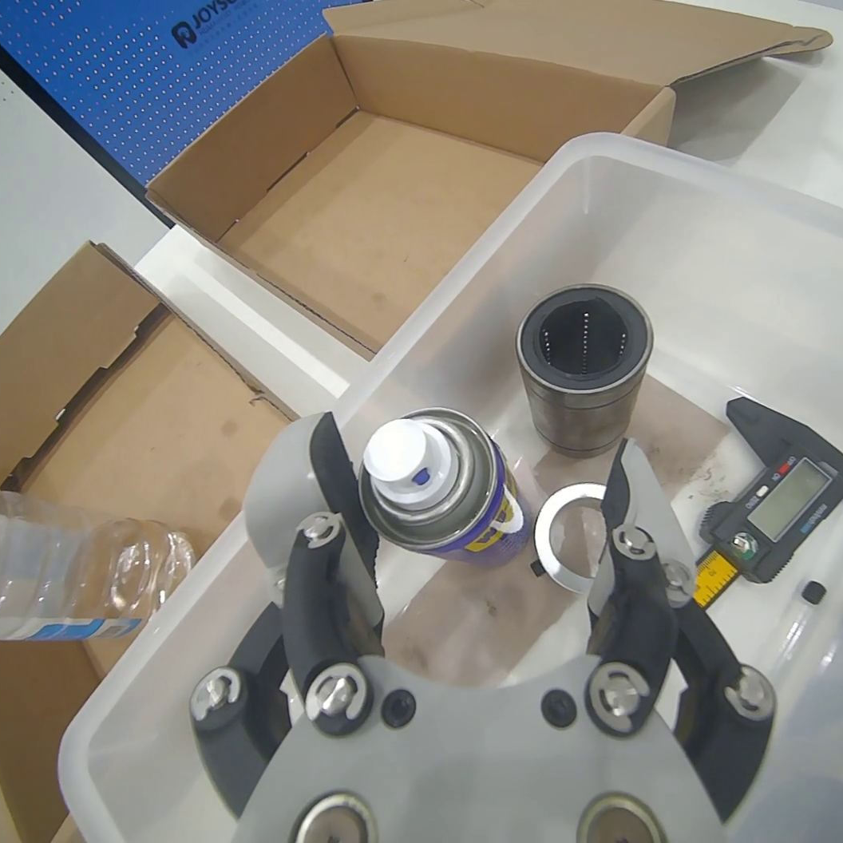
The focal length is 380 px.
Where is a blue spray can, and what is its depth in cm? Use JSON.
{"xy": [446, 496], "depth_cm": 10.3}
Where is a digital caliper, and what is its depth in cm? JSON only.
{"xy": [781, 503], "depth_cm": 15.9}
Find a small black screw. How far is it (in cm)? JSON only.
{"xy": [810, 593], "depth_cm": 15.4}
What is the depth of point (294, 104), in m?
0.32
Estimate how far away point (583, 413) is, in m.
0.15
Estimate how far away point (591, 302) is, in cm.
15.2
